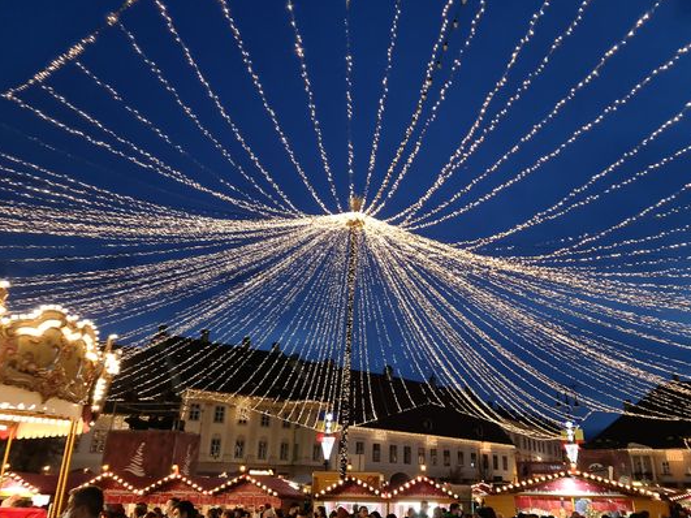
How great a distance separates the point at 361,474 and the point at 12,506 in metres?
12.2

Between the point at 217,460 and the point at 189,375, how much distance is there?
5.42 meters

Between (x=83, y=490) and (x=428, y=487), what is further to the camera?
(x=428, y=487)

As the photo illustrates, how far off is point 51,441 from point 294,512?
2736 cm

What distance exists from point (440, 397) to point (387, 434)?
9776 mm

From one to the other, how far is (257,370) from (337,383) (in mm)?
7032

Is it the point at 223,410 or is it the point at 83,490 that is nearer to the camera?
the point at 83,490

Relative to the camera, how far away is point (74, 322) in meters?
8.40

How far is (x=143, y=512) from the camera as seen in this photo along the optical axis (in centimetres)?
1047

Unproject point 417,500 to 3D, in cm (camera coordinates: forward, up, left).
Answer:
(1634, -750, -223)

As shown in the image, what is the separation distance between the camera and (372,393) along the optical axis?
3957cm

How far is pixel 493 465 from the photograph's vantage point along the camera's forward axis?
4369 centimetres

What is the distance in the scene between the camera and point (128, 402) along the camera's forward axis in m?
29.1

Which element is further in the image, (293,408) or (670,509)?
(293,408)

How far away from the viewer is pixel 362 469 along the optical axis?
3425 cm

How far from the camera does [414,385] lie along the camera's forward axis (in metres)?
44.0

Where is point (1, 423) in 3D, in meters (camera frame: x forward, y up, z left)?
(10.32, -3.15, 6.55)

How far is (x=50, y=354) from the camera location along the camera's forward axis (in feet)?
26.0

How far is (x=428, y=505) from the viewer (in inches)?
677

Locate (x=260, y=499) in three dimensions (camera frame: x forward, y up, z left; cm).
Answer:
(1693, -765, 269)

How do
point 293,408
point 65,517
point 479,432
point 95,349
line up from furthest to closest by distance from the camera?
point 479,432 > point 293,408 > point 95,349 > point 65,517

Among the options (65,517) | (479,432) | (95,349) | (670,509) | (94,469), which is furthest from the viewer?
(479,432)

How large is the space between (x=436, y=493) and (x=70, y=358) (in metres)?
12.2
